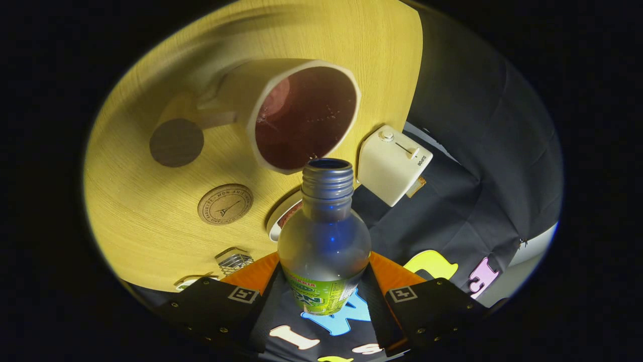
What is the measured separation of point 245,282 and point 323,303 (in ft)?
0.235

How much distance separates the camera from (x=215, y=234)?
0.249 metres

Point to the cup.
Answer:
[301,113]

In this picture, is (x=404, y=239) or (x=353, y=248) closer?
(x=353, y=248)

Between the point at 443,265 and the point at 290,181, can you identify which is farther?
the point at 443,265

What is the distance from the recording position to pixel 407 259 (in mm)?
553

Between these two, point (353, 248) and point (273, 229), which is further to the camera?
point (273, 229)

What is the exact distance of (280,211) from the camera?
31.0 cm

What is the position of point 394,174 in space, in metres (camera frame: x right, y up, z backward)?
(0.154, 0.035, -0.349)

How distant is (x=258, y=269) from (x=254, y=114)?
11.5 cm

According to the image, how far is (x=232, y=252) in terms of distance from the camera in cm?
30.3

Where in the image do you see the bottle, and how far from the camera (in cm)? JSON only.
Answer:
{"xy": [324, 241], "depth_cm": 8.7}

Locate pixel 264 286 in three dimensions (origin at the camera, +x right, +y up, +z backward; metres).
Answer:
(-0.038, -0.071, -0.080)

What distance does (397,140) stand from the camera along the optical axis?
1.159ft

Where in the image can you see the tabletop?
(151, 215)

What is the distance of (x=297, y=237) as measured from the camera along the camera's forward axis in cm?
9.2

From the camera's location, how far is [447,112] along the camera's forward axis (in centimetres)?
50.1

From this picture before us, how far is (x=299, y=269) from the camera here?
0.292 ft

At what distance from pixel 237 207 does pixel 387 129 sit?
15.22 inches

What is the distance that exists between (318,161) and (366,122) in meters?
0.303
